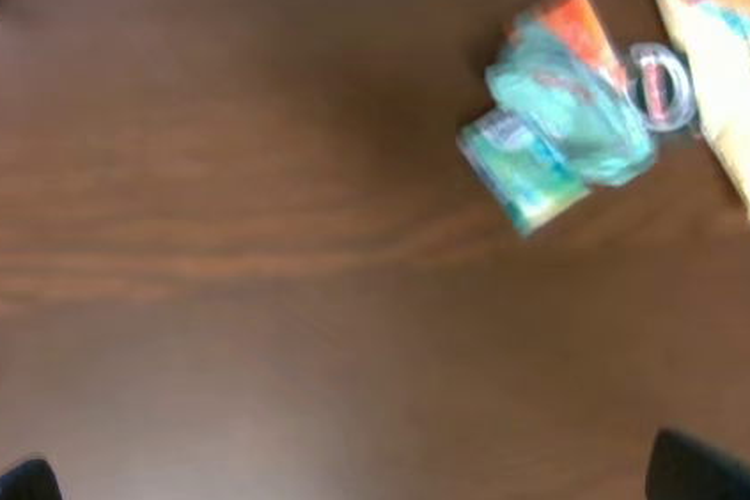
With sorted(objs, key=lambda o: o.x), would the green snack bag at (538, 188) appear before or after a detection at the image's centre column?
Answer:
after
Does dragging the green snack bag at (538, 188) rightward take it away from the middle of the image?
Answer:
yes
